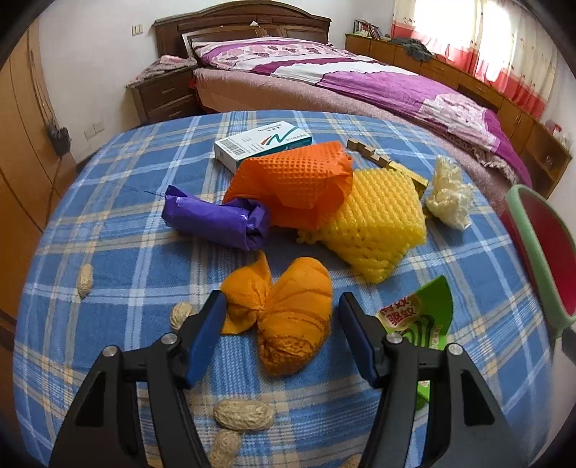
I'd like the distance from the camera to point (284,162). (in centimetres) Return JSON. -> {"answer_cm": 11.5}
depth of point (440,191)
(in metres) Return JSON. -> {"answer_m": 0.153}
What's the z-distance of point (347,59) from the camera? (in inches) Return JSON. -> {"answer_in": 50.2}
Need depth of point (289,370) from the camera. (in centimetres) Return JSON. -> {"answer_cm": 9.4}
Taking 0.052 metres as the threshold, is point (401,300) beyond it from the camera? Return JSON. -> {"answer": true}
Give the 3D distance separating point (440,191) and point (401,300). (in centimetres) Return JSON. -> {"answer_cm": 10.9}
